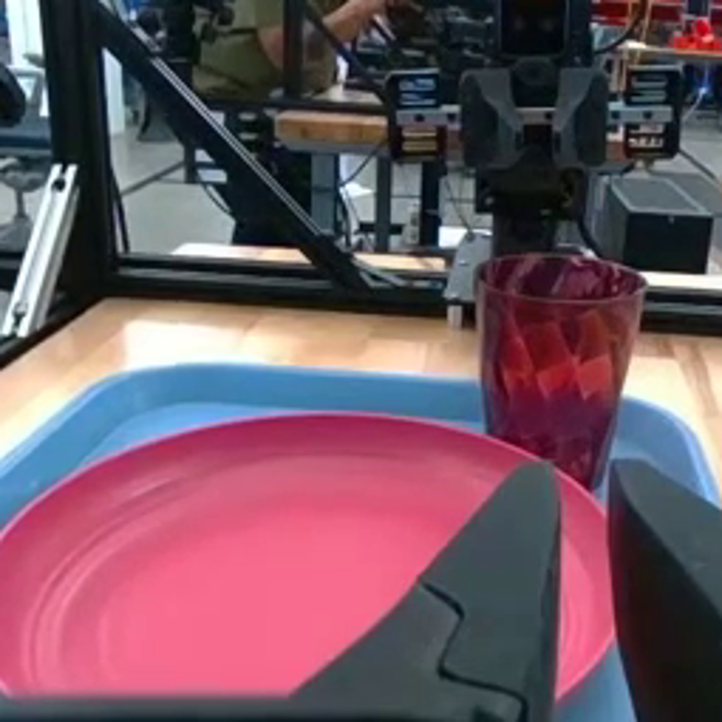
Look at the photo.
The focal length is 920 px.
What does the cup seen at 570,329 measure lengthwise (millimetres)? Roughly is fine.
Answer:
107 millimeters or so.
In the real world, how wide is the cup seen at 570,329 (millimetres)? Roughly is fine.
Answer:
Just about 72 millimeters.
Say the depth of the cup seen at 570,329. Use millimetres. Roughly is fine.
Answer:
Approximately 438 millimeters.
